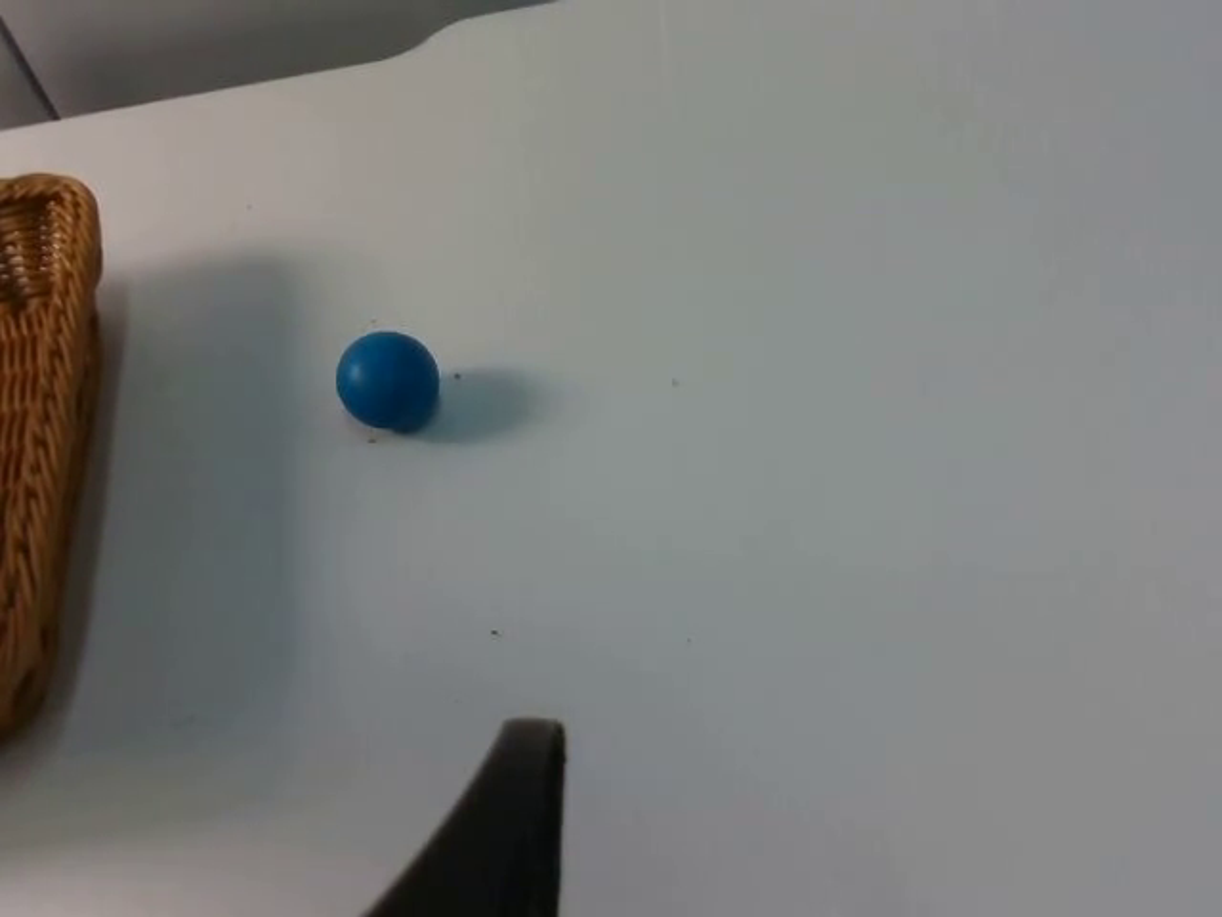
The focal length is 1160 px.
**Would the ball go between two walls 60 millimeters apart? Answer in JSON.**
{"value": true}

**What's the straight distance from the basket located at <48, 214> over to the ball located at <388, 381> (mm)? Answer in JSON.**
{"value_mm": 214}

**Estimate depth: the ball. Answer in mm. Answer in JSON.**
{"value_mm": 480}

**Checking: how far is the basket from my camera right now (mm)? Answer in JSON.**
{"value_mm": 563}

